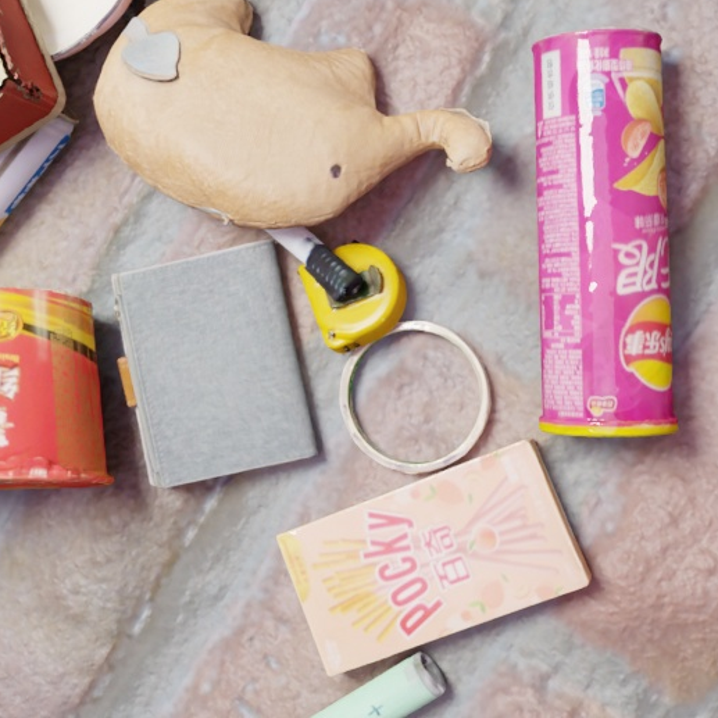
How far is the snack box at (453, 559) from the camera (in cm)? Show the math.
Edge pixels: (301, 609), (562, 510)
True span across the view ≈ 15.6 cm
Apparent span = √((562 - 301)² + (609 - 510)²) = 279 px
Focal length ≈ 1270 px
Depth = focal length · true span / apparent span = 1270 · 15.6 / 279 = 71.0 cm
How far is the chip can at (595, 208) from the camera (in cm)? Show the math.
Edge pixels: (598, 29), (608, 438)
True span across the view ≈ 21.8 cm
Apparent span = √((608 - 598)² + (438 - 29)²) = 409 px
Depth = focal length · true span / apparent span = 1270 · 21.8 / 409 = 67.7 cm
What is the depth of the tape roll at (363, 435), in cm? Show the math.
Edge pixels: (418, 319), (418, 475)
True span across the view ≈ 8.9 cm
Apparent span = 475 - 319 = 156 px
Depth = focal length · true span / apparent span = 1270 · 8.9 / 156 = 72.5 cm
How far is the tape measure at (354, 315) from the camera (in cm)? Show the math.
Edge pixels: (339, 246), (376, 340)
True span across the view ≈ 5.8 cm
Apparent span = √((376 - 339)² + (340 - 246)²) = 101 px
Depth = focal length · true span / apparent span = 1270 · 5.8 / 101 = 72.9 cm
